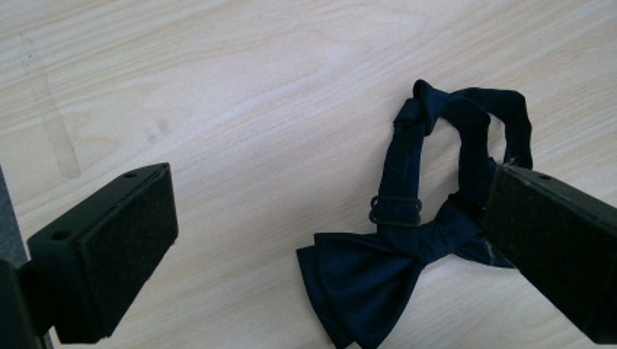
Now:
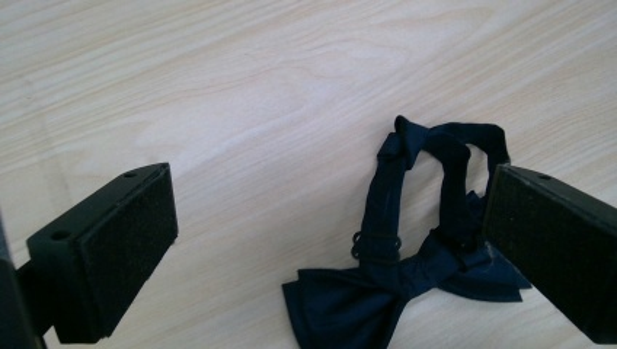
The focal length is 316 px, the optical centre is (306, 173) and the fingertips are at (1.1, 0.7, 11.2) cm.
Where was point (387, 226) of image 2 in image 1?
[407, 189]
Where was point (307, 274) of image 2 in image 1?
[324, 237]
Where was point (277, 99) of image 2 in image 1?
[291, 63]
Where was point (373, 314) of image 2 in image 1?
[390, 278]
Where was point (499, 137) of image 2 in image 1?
[520, 104]
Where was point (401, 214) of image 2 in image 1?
[420, 178]
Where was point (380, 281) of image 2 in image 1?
[398, 245]
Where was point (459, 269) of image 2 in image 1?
[477, 234]
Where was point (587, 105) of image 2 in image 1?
[606, 75]
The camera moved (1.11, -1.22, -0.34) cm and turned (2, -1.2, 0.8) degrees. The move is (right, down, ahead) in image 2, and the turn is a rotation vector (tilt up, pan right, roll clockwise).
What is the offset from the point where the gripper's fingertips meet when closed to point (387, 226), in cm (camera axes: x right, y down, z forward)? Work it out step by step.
Same point in image 1: (407, 189)
Lens distortion: small
Without the rotation = (407, 189) rotated by (-2, 1.2, -0.8) degrees = (415, 199)
Shift in x = 415 − 387 = 28 px
Pixels from centre = 415 − 306 = 109 px
Depth = (focal length × move right − pixels from centre × move ahead) ÷ shift = (316 × 1.11 − 109 × (-0.34)) ÷ 28 = (350.76 − (-37.06)) ÷ 28 = 387.82 ÷ 28 = 13.9 cm
Right of the camera = (x − centre x) × depth ÷ focal length = (387 − 306) × 13.9 ÷ 316 = 3.6 cm
Down from the camera = (y − centre y) × depth ÷ focal length = (226 − 173) × 13.9 ÷ 316 = 2.3 cm
From the fingertips = (right, down, depth) − fingertips = (3.6, 2.3, 13.9) − (1.1, 0.7, 11.2) = (2.5, 1.6, 2.7) cm
If I closed now, would that point be between the fingertips? no
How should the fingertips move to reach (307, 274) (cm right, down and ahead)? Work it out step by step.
Same point in image 1: (324, 237)
Lens distortion: small
Without the rotation = (324, 237) rotated by (-2, 1.2, -0.8) degrees = (332, 248)
Shift in y = 248 − 274 = -26 px
Pixels from centre = 248 − 173 = 75 px
Depth = (focal length × move down − pixels from centre × move ahead) ÷ shift = (316 × (-1.22) − 75 × (-0.34)) ÷ (-26) = (-385.52 − (-25.5)) ÷ (-26) = -360.02 ÷ (-26) = 13.8 cm
Right of the camera = (x − centre x) × depth ÷ focal length = (307 − 306) × 13.8 ÷ 316 = 0.0 cm
Down from the camera = (y − centre y) × depth ÷ focal length = (274 − 173) × 13.8 ÷ 316 = 4.4 cm
From the fingertips = (right, down, depth) − fingertips = (0.0, 4.4, 13.8) − (1.1, 0.7, 11.2) = (-1.1, 3.7, 2.6) cm
If I closed now, would that point be between the fingertips? no
